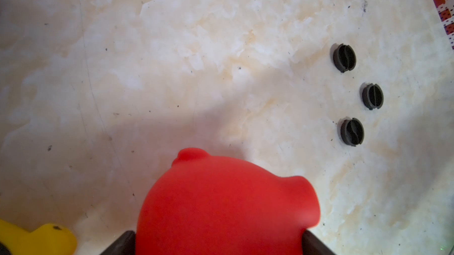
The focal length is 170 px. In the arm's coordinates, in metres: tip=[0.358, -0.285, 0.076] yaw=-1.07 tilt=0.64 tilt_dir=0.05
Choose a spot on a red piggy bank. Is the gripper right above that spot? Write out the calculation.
Red piggy bank: pixel (225, 218)
Spot straight below the gripper: (216, 240)
Gap right in the image ≈ -0.003 m
Gap up in the image ≈ 0.018 m
Image right, in the arm's axes = (cos(yaw), sin(yaw)) = (cos(-1.07), sin(-1.07)) = (0.480, -0.877)
Image up, in the arm's axes = (-sin(yaw), cos(yaw)) = (0.877, 0.480)
Move = gap right × image right + gap up × image up = -0.003 × (0.480, -0.877) + 0.018 × (0.877, 0.480) = (0.014, 0.011) m
Goal = tip + move = (0.358, -0.285) + (0.014, 0.011) = (0.372, -0.274) m
Distance to move = √(0.014² + 0.011²) = 0.018 m
Lined up (within 0.02 m)? 0.018 < 0.02, so yes
